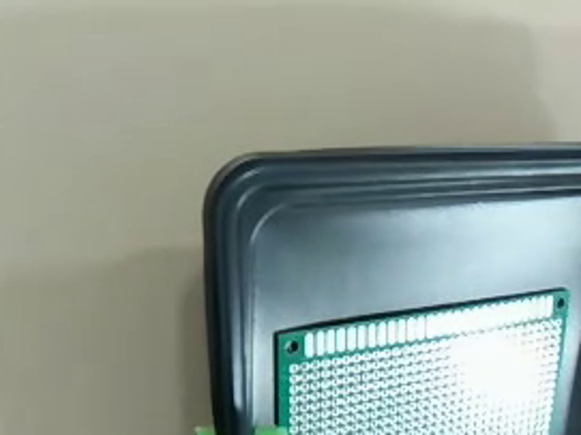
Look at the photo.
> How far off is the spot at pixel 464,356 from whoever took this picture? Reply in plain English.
Along the camera's viewing axis, the spot at pixel 464,356 is 163 mm out.
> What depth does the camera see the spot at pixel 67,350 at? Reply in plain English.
The image puts the spot at pixel 67,350 at a depth of 169 mm.
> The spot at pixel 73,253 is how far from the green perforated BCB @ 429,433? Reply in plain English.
Measured point to point, the green perforated BCB @ 429,433 and the spot at pixel 73,253 are 88 mm apart.
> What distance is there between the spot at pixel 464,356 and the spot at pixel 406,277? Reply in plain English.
The spot at pixel 464,356 and the spot at pixel 406,277 are 24 mm apart.
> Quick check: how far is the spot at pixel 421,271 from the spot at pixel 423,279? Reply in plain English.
Measured point to point, the spot at pixel 421,271 and the spot at pixel 423,279 are 2 mm apart.
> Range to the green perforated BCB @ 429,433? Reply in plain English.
In camera coordinates, the green perforated BCB @ 429,433 has a depth of 165 mm.
